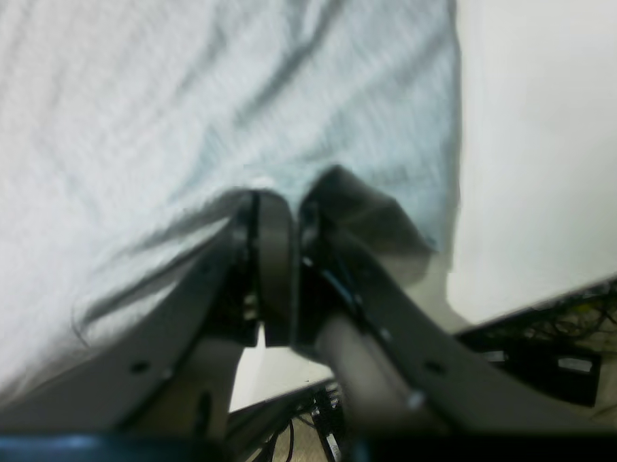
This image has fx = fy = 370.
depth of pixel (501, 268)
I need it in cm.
18.0cm

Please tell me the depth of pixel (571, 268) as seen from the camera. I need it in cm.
17.1cm

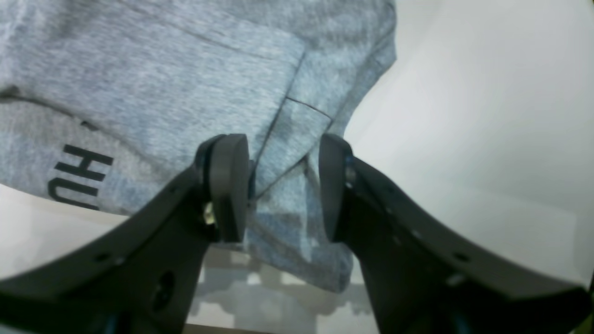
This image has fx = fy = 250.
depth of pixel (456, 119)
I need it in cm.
20.5cm

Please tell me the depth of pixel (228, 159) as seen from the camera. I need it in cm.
8.6cm

